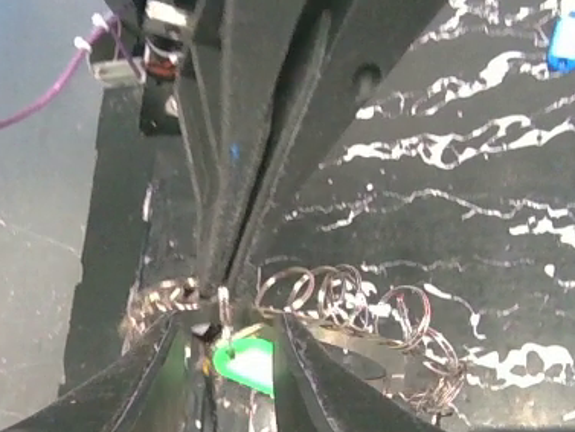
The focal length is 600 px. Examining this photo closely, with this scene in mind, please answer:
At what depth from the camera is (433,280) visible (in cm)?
41.5

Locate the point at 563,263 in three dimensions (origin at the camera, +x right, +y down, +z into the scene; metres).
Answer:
(0.178, 0.031, 0.402)

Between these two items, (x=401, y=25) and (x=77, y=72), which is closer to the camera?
(x=401, y=25)

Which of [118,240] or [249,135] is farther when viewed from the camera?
[118,240]

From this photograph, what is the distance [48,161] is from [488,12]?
0.391m

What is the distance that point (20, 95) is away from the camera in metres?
0.571

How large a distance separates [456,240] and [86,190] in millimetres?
305

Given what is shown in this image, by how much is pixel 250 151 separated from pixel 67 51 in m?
0.481

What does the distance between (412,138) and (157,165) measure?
20.7cm

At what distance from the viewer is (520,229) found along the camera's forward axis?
41.6cm

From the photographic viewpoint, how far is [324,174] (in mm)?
464

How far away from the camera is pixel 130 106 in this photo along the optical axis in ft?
1.744

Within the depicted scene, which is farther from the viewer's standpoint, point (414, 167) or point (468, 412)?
point (414, 167)

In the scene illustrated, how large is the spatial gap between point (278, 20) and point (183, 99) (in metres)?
0.069

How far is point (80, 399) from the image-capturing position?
0.281 feet

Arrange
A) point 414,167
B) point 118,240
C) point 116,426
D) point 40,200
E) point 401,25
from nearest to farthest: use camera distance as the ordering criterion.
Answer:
point 116,426
point 401,25
point 414,167
point 118,240
point 40,200

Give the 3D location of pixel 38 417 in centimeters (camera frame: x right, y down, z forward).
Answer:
(-3.5, 2.8, 7.9)

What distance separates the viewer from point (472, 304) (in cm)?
40.3

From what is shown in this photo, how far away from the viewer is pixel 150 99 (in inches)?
20.68

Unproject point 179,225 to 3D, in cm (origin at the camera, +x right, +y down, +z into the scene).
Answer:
(-8.8, 0.8, 47.6)

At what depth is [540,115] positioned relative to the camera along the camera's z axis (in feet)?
1.461

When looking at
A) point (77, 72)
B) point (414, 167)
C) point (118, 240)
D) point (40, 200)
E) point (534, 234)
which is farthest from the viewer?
point (77, 72)

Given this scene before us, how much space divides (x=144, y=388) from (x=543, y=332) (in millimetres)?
351
